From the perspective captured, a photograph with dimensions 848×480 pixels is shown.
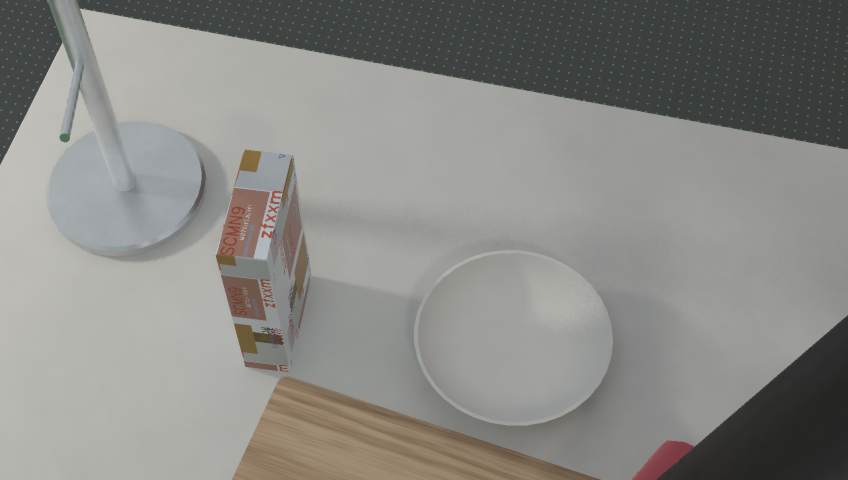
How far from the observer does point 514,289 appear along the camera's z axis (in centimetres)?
109.7

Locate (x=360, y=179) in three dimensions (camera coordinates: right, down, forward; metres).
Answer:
(-0.057, -0.054, 1.173)

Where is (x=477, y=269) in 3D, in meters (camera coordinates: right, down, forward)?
(0.044, 0.024, 1.089)

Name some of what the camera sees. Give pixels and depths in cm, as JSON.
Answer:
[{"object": "box", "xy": [265, 260], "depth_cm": 92.3}]

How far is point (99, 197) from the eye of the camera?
45.17 inches

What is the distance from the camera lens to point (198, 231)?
1.144 m

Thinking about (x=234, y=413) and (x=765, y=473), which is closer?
(x=765, y=473)

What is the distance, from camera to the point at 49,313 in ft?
3.614

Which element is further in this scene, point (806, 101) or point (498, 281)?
point (806, 101)

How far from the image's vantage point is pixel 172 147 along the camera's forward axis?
1.176 m

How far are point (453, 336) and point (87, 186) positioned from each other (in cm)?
35.1

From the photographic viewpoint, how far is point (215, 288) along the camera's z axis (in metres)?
1.114

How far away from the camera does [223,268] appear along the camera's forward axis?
0.941 metres

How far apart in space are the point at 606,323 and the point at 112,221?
1.411 ft

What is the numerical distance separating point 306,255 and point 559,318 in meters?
0.215

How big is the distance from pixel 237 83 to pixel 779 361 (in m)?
0.549

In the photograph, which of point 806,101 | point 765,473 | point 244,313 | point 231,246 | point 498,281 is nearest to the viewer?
point 765,473

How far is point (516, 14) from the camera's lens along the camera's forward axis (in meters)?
2.356
